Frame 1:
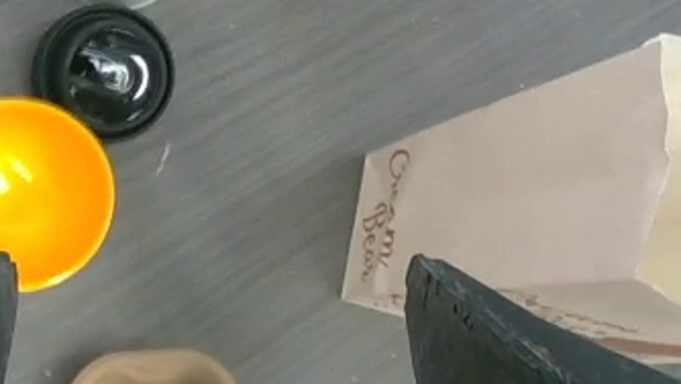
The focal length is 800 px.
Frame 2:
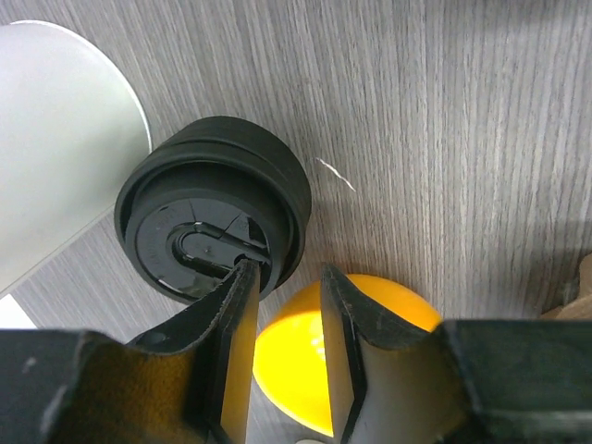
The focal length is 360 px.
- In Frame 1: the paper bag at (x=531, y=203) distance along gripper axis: 157 mm
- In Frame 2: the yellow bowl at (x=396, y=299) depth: 178 mm
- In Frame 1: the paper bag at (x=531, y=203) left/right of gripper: right
